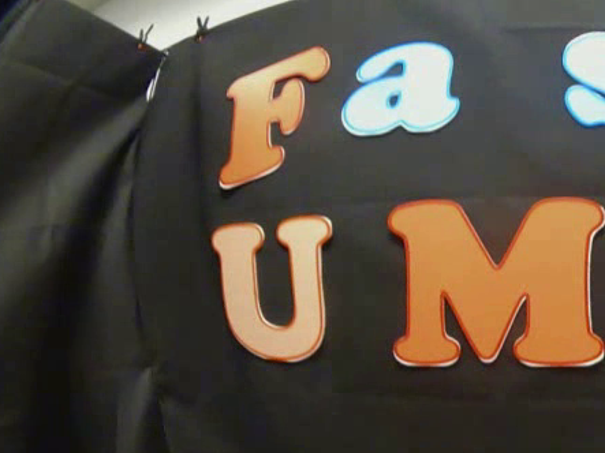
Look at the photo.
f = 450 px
The scene depth at point (510, 420) is 61 centimeters.
The scene depth at point (406, 153) is 78 centimeters.
The scene depth at point (518, 401) is 60 centimeters.
The scene depth at point (309, 395) is 81 centimeters.
The scene depth at point (305, 396) is 82 centimeters.
The scene depth at point (306, 291) is 84 centimeters.
Point (359, 359) lies at roughly 76 centimeters from the camera.
